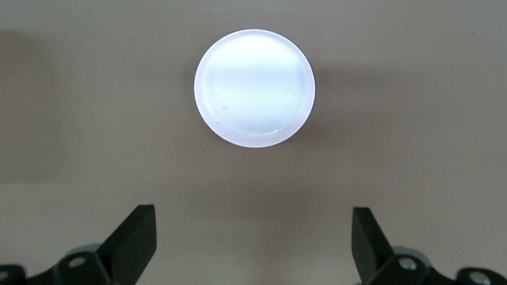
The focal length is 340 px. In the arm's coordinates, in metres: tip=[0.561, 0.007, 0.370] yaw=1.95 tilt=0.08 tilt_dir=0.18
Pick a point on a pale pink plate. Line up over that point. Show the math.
Pale pink plate: pixel (254, 87)
Going straight down, the gripper lands at: (273, 86)
Offset right in the picture ≈ -0.029 m
Offset up in the picture ≈ -0.002 m
Picture right, in the arm's axes = (cos(yaw), sin(yaw)) = (cos(1.95), sin(1.95)) = (-0.370, 0.929)
Picture up, in the arm's axes = (-sin(yaw), cos(yaw)) = (-0.929, -0.370)
Move = offset right × picture right + offset up × picture up = -0.029 × (-0.370, 0.929) + (-0.002) × (-0.929, -0.370) = (0.013, -0.026) m
Goal = tip + move = (0.561, 0.007) + (0.013, -0.026) = (0.574, -0.019) m
Length of the move = √(0.013² + (-0.026)²) = 0.029 m
Already lined up (within 0.02 m)? 0.029 ≥ 0.02, so no
